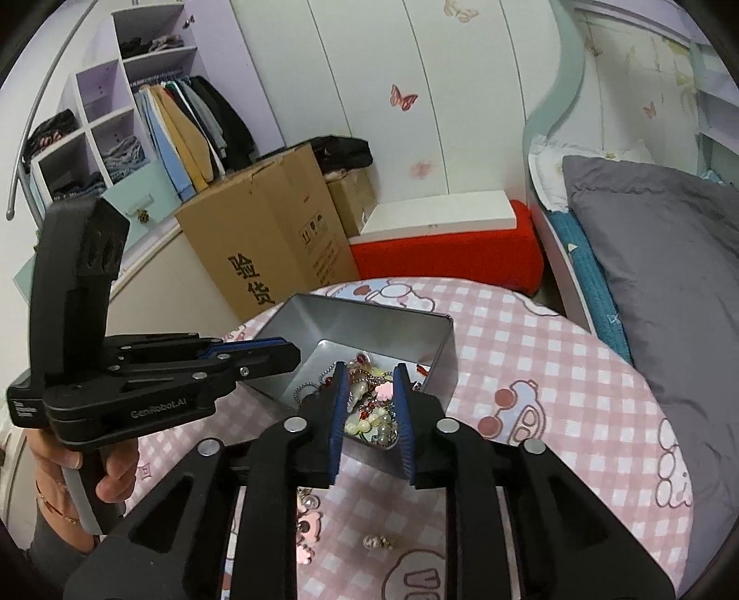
**distance camera point (148, 464)
I need it in millimetres.**
206 mm.

**distance camera point (510, 207)
I need it in millimetres.**
995 mm.

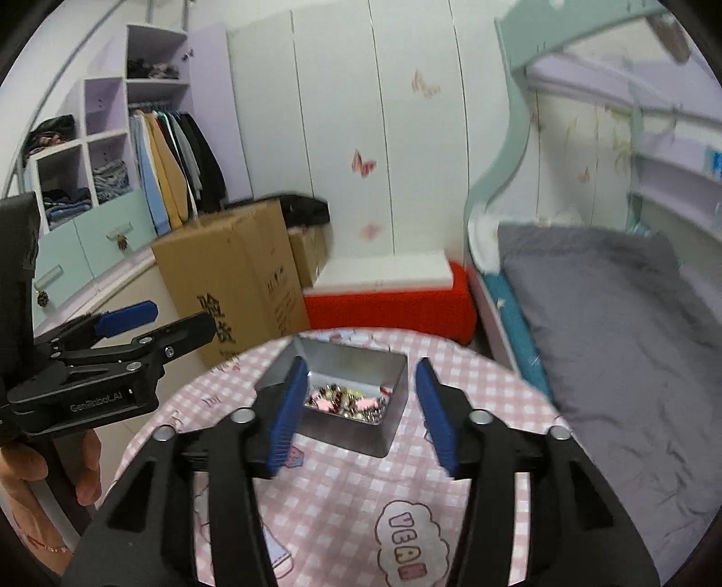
**distance camera point (284, 205)
I need it in millimetres.**
1098 mm.

**distance camera point (256, 277)
I need it in millimetres.**
836 mm.

